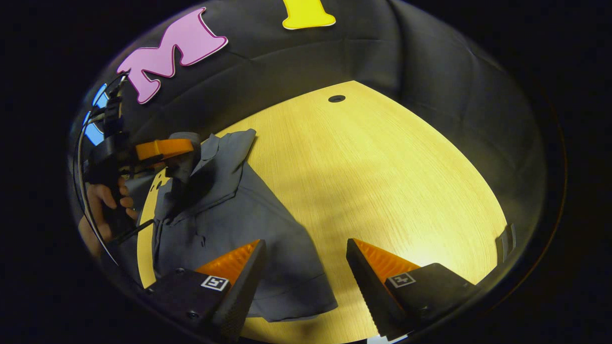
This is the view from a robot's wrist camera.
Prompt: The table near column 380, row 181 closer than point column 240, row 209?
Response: yes

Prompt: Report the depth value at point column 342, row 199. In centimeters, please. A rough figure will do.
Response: 24

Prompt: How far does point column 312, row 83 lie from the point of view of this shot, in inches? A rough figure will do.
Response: 21

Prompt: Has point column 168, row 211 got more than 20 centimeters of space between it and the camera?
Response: yes

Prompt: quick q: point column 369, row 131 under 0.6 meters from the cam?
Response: yes

